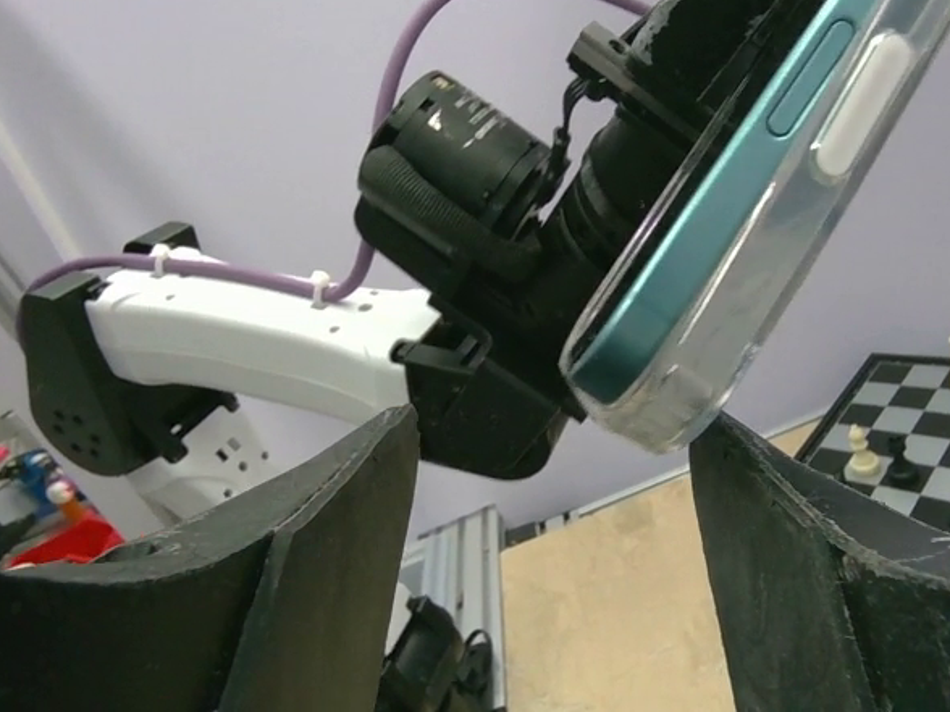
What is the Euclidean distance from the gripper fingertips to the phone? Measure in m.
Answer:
0.073m.
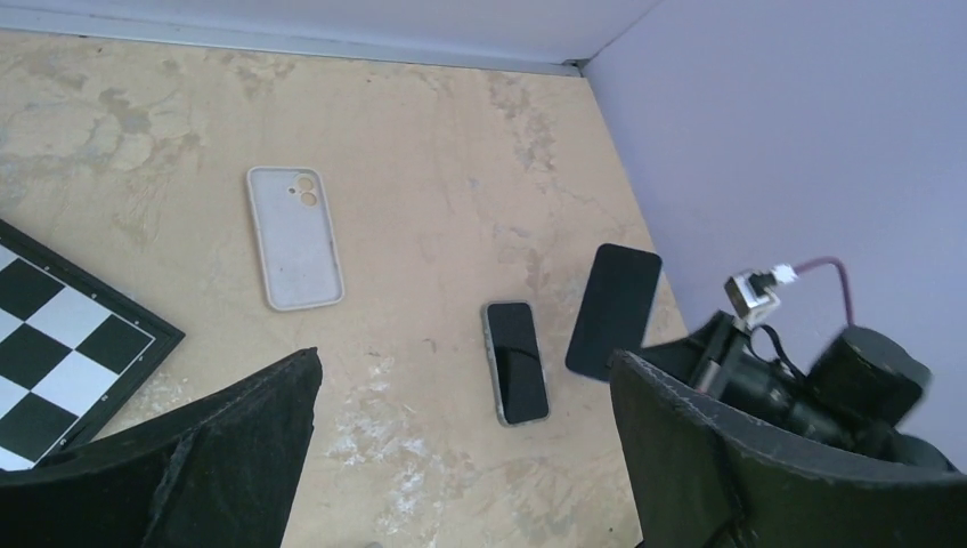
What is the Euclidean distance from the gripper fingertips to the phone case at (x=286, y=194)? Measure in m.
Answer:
0.428m.
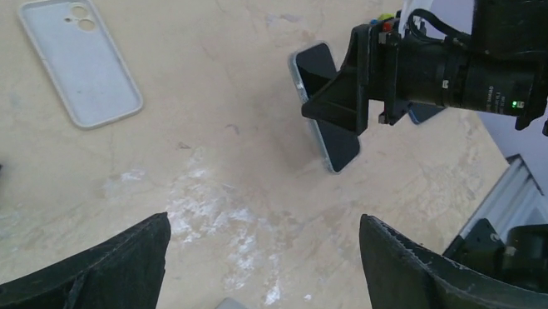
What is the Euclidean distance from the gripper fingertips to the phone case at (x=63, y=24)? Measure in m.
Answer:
0.386m.
